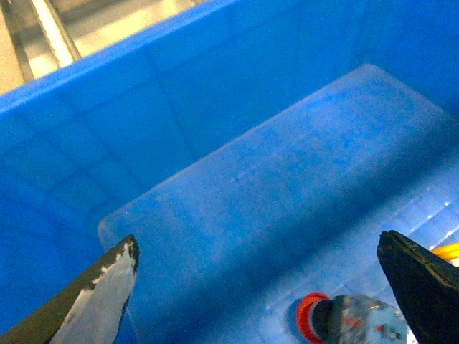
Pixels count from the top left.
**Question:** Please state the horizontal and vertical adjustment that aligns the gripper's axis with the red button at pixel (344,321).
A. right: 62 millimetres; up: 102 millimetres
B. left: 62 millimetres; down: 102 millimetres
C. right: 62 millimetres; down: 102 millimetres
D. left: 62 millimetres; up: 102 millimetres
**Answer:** C. right: 62 millimetres; down: 102 millimetres

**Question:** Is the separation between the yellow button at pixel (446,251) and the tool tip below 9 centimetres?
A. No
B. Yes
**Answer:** A. No

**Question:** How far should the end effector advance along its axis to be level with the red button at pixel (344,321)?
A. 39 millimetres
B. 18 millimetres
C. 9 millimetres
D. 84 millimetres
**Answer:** A. 39 millimetres

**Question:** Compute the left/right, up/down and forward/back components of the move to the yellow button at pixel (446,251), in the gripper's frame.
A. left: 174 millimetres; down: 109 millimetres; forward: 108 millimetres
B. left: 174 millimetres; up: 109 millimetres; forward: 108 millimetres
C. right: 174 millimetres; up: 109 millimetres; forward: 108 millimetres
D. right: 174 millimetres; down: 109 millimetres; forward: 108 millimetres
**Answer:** D. right: 174 millimetres; down: 109 millimetres; forward: 108 millimetres

